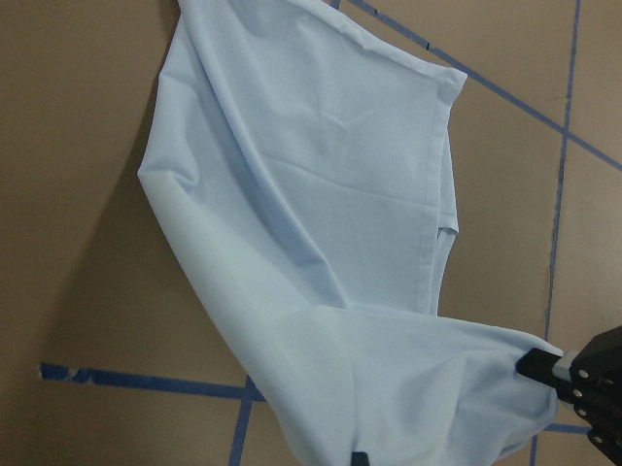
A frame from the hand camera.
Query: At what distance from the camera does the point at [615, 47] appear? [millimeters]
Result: Depth: 725 mm.
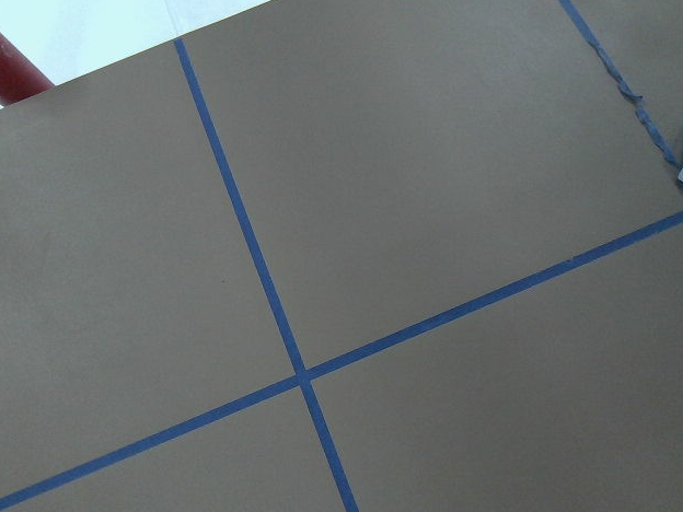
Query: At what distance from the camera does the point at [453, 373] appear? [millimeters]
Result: Depth: 450 mm.
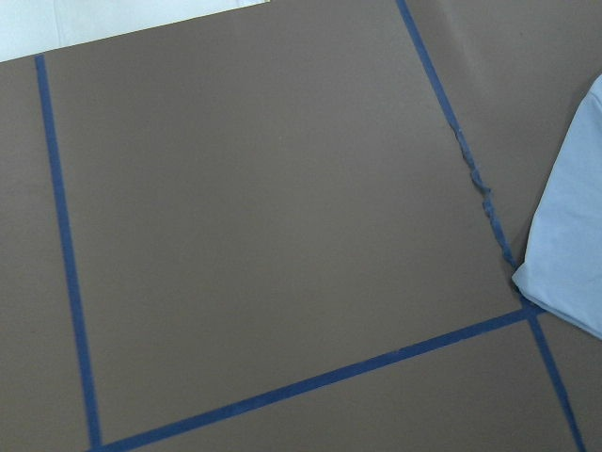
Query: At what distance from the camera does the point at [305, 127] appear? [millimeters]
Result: Depth: 457 mm.
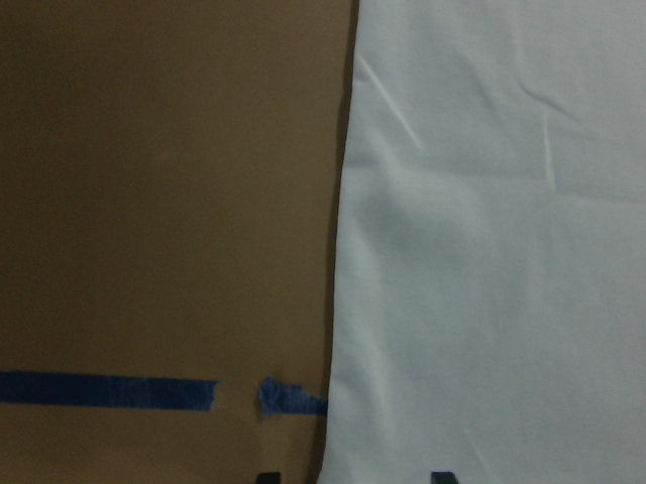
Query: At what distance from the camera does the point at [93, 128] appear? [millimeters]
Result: Depth: 153 mm.
